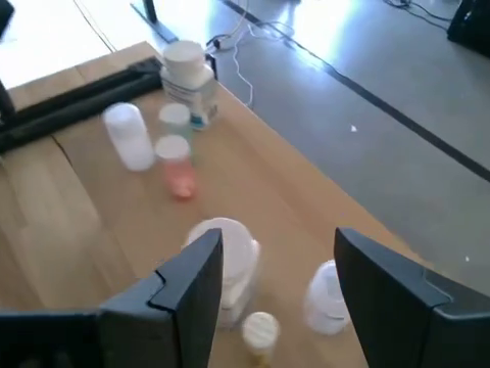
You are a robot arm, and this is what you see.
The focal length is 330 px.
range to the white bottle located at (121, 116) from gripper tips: 23.6 centimetres
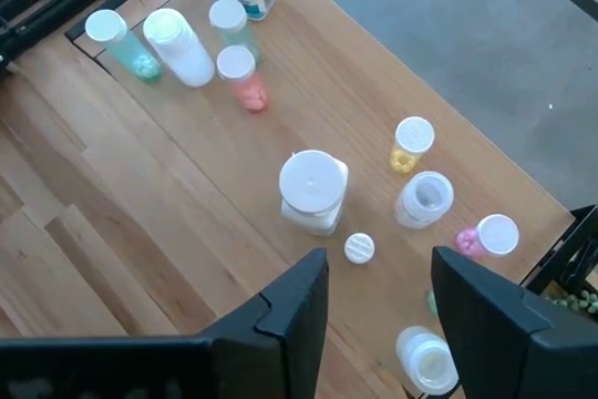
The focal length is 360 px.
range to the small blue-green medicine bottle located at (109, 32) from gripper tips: 28.4 centimetres
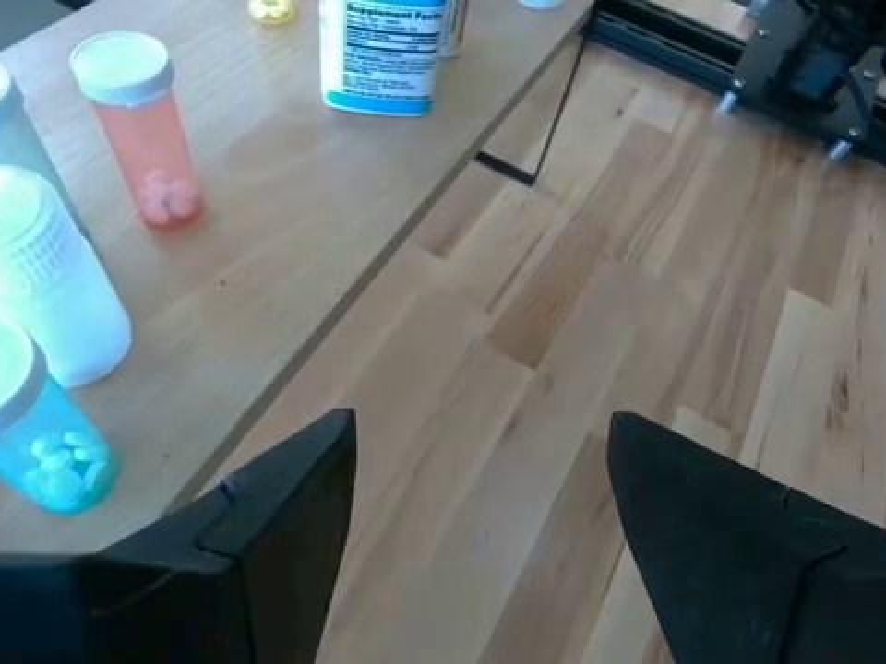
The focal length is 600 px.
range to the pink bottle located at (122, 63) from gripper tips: 15.2 centimetres
